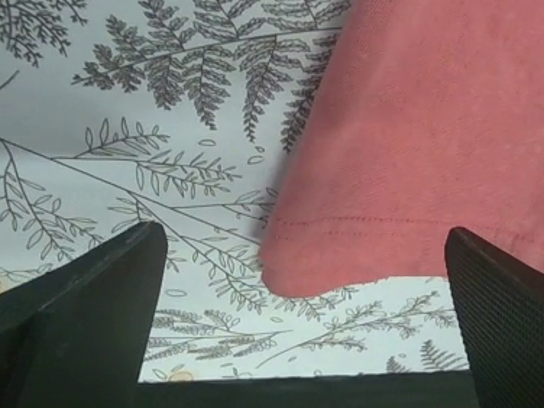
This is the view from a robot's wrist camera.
<question>Check if the spot at pixel x=420, y=285 is closer to camera than the spot at pixel x=298, y=149.</question>
<answer>nope</answer>
<question>Find the difference in distance from the camera, the spot at pixel x=288, y=245 versus the spot at pixel x=455, y=262.</question>
<answer>6.0 centimetres</answer>
<question>Give the depth of the spot at pixel x=25, y=371 relative to the camera.</question>
<answer>8.0 centimetres</answer>
<question>Tell me the distance from the camera to the spot at pixel x=349, y=164.</question>
<answer>18.3 centimetres</answer>
<question>In this image, is the spot at pixel x=91, y=3 over 5.9 centimetres away from the camera?</question>
<answer>yep</answer>
<question>Estimate how far the spot at pixel x=349, y=164 lies from the spot at pixel x=420, y=285 in the physical scene.</question>
<answer>8.7 centimetres</answer>
